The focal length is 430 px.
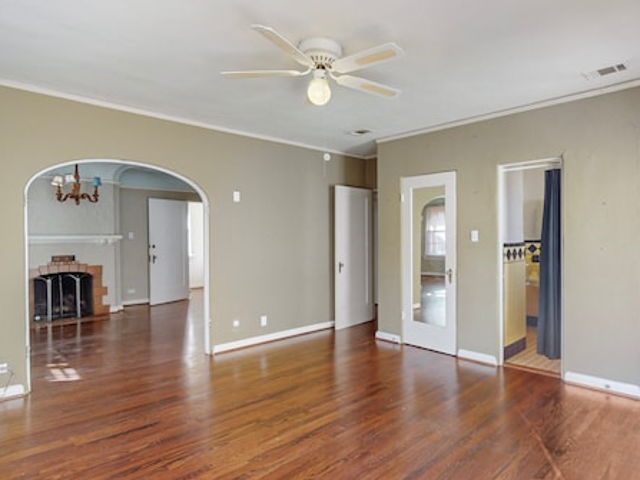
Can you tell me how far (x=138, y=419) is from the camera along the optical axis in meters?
3.13

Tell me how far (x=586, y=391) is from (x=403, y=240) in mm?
2380

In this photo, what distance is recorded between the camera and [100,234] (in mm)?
7303

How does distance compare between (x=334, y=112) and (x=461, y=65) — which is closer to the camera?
(x=461, y=65)

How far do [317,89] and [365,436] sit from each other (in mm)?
2280

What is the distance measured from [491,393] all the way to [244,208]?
326cm

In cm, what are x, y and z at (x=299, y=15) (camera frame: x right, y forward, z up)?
(-11, 240, 127)

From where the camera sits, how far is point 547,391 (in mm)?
3688

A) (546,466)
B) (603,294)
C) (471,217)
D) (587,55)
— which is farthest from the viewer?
(471,217)

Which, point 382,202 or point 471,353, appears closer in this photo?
point 471,353

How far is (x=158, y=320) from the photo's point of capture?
6778mm

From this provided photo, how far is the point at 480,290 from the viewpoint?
456 cm

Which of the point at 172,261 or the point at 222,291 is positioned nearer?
the point at 222,291

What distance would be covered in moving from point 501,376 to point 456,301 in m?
0.93

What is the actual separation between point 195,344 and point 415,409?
298 centimetres

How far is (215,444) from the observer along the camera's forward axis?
2755 mm

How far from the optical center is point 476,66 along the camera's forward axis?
3193 mm

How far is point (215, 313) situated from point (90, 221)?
3.77m

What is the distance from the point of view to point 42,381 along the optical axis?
3.90 metres

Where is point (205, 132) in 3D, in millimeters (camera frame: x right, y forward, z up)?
(-1286, 4756, 1207)

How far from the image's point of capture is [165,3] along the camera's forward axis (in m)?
2.28

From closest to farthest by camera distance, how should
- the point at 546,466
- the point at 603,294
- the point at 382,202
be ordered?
the point at 546,466 → the point at 603,294 → the point at 382,202

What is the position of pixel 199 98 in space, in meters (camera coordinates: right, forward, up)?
(-1.10, 3.86, 1.29)
